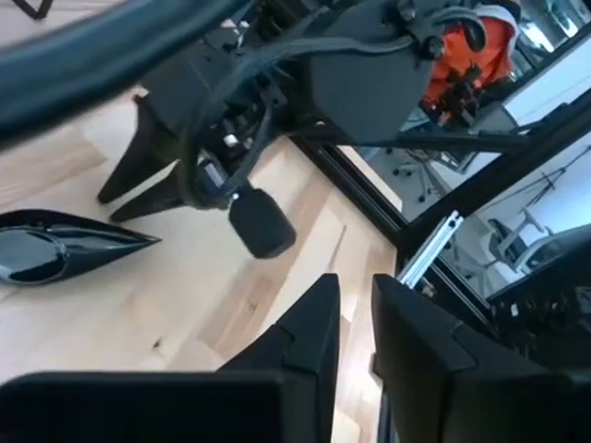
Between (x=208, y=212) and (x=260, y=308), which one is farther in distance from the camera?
(x=208, y=212)

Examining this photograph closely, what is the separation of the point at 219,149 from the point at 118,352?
13.5cm

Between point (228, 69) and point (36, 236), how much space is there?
14.8cm

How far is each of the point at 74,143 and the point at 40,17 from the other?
15.3 centimetres

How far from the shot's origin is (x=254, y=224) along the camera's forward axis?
0.822 ft

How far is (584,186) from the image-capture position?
3.305 meters

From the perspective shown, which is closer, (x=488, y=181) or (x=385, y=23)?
(x=385, y=23)

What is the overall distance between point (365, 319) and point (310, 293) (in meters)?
0.367

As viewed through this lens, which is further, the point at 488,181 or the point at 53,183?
the point at 488,181

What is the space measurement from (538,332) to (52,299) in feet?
2.219

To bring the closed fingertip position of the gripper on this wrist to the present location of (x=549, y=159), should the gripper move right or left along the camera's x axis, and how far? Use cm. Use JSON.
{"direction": "right", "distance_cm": 31.4}

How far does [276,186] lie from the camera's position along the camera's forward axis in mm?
484

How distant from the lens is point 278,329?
0.239ft

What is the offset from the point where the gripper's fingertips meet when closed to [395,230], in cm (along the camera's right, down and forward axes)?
(14.1, -0.6, 51.1)

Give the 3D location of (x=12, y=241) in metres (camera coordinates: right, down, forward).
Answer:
(-0.158, 0.011, 0.232)

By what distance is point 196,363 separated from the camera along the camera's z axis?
268 millimetres

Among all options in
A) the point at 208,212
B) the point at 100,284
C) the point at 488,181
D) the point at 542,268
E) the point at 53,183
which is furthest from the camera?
the point at 542,268

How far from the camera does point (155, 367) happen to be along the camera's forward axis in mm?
248

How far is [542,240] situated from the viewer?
3151 mm

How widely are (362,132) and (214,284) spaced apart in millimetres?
182

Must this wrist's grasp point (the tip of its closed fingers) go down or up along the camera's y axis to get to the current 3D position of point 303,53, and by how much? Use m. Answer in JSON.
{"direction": "up", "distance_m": 0.099}

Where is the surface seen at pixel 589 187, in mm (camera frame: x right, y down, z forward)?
(2545, -294, 3267)

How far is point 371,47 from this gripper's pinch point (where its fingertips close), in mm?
134

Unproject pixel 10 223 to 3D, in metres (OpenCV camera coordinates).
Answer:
(-0.163, 0.001, 0.237)

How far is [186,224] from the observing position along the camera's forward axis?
341 millimetres

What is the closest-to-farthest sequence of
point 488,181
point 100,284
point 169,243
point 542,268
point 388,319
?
point 388,319
point 100,284
point 169,243
point 488,181
point 542,268

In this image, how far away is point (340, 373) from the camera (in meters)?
0.357
